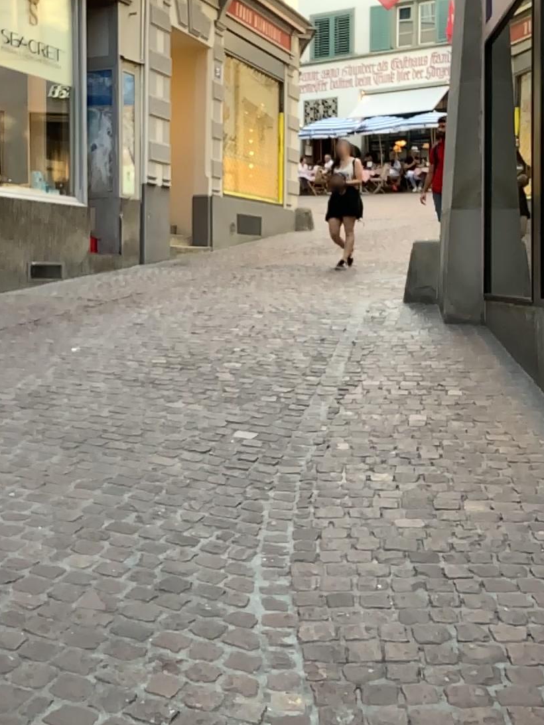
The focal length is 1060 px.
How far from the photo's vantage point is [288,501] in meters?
3.93

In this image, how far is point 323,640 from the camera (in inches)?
112

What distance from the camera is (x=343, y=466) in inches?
172

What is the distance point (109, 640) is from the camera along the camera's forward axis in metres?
2.77

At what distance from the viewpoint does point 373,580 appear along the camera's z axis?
322 cm

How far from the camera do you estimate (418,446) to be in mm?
4618

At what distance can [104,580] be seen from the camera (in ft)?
10.3

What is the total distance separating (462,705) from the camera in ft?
8.31

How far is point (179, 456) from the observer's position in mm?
4423
